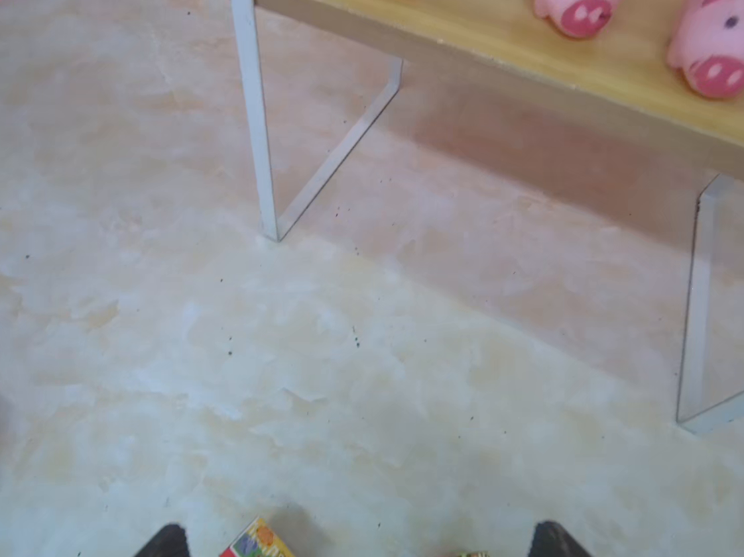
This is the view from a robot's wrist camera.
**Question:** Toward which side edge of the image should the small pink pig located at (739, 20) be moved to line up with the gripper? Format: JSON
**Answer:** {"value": "left"}

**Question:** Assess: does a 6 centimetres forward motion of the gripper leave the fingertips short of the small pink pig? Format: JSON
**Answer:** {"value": true}

